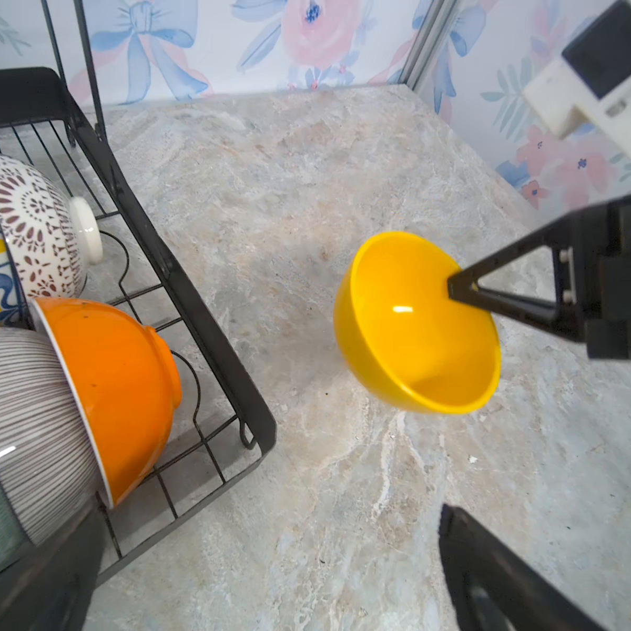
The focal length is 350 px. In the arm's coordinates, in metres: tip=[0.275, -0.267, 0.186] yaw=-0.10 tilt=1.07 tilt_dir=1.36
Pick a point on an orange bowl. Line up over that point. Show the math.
Orange bowl: pixel (114, 356)
Spot straight below the gripper: (223, 553)
Gap right in the image ≈ -0.066 m
Gap up in the image ≈ 0.071 m
Image right, in the arm's axes = (cos(yaw), sin(yaw)) = (cos(-0.10), sin(-0.10)) = (0.995, -0.100)
Image up, in the arm's axes = (-sin(yaw), cos(yaw)) = (0.100, 0.995)
Move = gap right × image right + gap up × image up = -0.066 × (0.995, -0.100) + 0.071 × (0.100, 0.995) = (-0.059, 0.077) m
Goal = tip + move = (0.275, -0.267) + (-0.059, 0.077) = (0.216, -0.190) m
Distance to move = √((-0.059)² + 0.077²) = 0.097 m
Lined up already (within 0.02 m)? 0.097 ≥ 0.02, so no
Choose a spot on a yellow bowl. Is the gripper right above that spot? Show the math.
Yellow bowl: pixel (419, 345)
Spot straight below the gripper: (223, 553)
Gap right in the image ≈ 0.121 m
Gap up in the image ≈ 0.114 m
Image right, in the arm's axes = (cos(yaw), sin(yaw)) = (cos(-0.10), sin(-0.10)) = (0.995, -0.100)
Image up, in the arm's axes = (-sin(yaw), cos(yaw)) = (0.100, 0.995)
Move = gap right × image right + gap up × image up = 0.121 × (0.995, -0.100) + 0.114 × (0.100, 0.995) = (0.132, 0.101) m
Goal = tip + move = (0.275, -0.267) + (0.132, 0.101) = (0.407, -0.166) m
Distance to move = √(0.132² + 0.101²) = 0.166 m
Lined up (within 0.02 m)? 0.166 ≥ 0.02, so no
